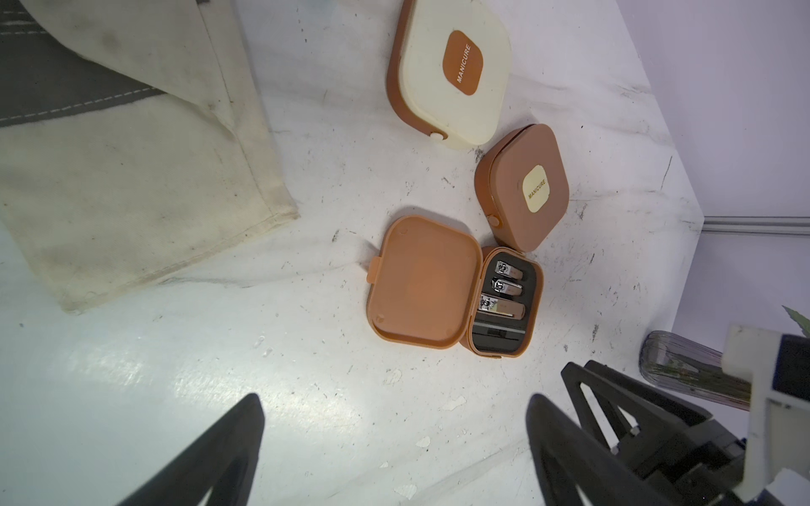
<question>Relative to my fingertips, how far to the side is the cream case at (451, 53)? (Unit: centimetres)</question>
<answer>4.2 centimetres to the right.</answer>
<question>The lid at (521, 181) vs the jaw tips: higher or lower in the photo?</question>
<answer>Higher.</answer>
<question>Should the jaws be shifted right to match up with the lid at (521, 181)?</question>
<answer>Yes.</answer>
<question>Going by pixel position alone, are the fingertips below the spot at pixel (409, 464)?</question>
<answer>No.</answer>
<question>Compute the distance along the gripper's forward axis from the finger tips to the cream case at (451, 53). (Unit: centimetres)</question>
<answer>20.7 centimetres.</answer>
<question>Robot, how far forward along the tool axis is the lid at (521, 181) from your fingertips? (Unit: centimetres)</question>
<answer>22.4 centimetres.</answer>
